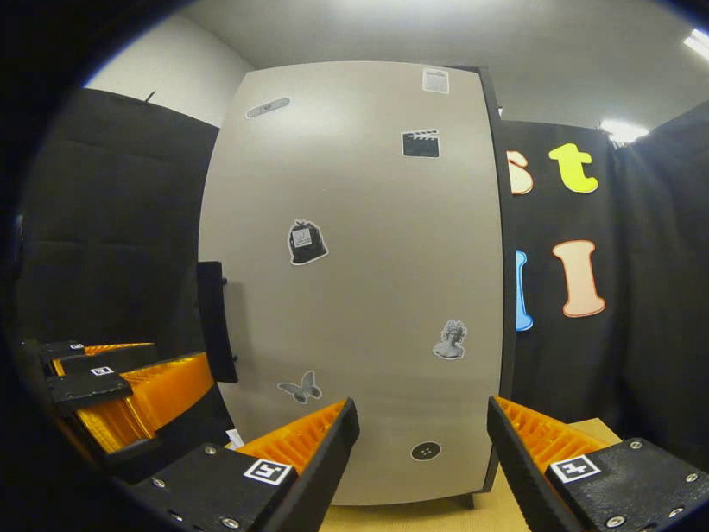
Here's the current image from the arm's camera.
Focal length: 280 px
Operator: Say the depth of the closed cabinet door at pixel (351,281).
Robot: 28.5 centimeters
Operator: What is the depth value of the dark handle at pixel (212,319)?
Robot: 25.8 centimeters
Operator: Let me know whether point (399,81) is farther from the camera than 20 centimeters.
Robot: yep
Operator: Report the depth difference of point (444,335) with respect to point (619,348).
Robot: -28.5 centimeters
